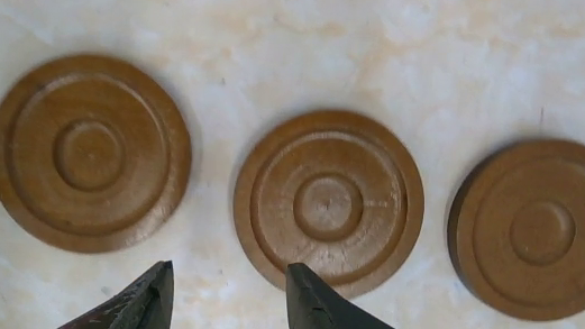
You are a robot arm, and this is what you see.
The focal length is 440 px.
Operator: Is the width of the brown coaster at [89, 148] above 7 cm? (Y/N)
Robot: Y
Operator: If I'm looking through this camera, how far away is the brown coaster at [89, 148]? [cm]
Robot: 24.2
